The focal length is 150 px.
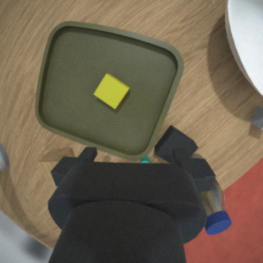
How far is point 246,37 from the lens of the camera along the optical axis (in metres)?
0.143

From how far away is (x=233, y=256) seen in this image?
0.296 meters

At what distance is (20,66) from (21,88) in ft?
0.139

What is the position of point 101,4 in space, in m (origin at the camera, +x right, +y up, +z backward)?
(-0.047, 0.184, -0.156)

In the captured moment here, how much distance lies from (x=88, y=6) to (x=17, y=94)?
20.2 centimetres

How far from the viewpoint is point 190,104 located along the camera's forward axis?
0.198 m

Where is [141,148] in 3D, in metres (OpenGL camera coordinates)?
(0.016, -0.026, -0.227)

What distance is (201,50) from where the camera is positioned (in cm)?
16.8

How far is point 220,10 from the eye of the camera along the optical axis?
5.43 inches

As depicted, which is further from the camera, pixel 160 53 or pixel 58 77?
pixel 58 77

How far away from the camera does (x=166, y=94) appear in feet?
0.636

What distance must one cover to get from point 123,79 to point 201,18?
14.8 centimetres

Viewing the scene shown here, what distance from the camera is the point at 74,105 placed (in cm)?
21.3

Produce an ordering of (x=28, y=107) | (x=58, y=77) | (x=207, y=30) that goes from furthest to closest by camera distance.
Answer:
(x=28, y=107), (x=58, y=77), (x=207, y=30)

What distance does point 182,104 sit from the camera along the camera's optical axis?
19.9cm

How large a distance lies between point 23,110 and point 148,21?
26.4 centimetres

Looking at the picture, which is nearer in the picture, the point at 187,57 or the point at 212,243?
the point at 187,57

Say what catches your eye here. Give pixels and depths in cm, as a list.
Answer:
- bottle [214, 207]: 12.7 cm
- tray [82, 73]: 19.4 cm
- cube [52, 161]: 20.3 cm
- block [111, 91]: 18.3 cm
